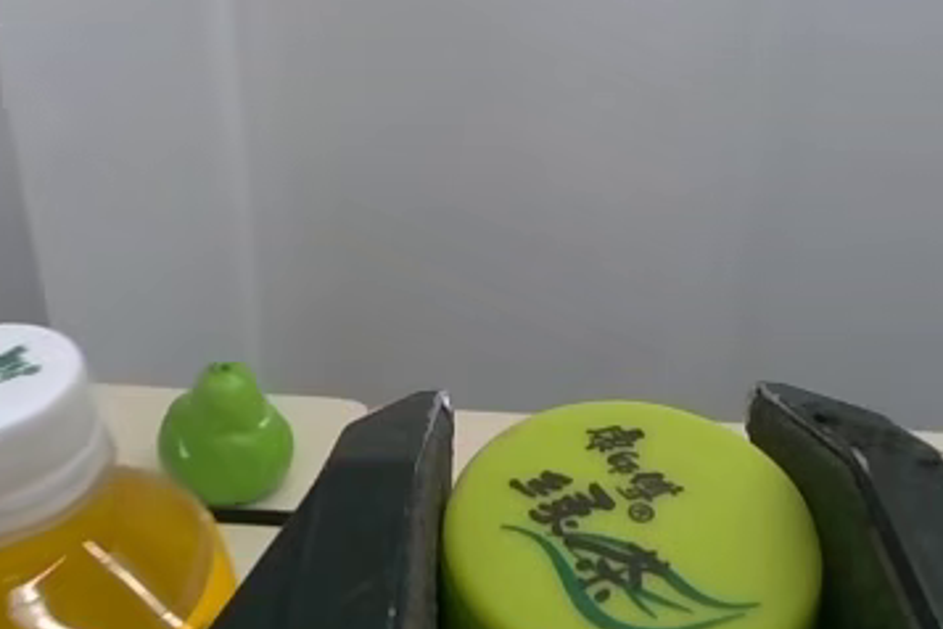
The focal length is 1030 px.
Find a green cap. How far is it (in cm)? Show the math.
Pixel: (629, 558)
Edge pixels: (445, 621), (812, 621)
Span in the image = 812 - 445 = 367 px
Physical span ≈ 2.8 cm
Distance from the camera = focal length * physical span / span in the image = 1030 * 2.8 / 367 = 7.9 cm
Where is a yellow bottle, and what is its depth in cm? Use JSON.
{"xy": [48, 582], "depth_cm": 14.3}
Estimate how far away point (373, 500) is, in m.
0.075
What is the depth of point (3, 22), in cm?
69.2
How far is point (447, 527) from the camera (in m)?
0.083
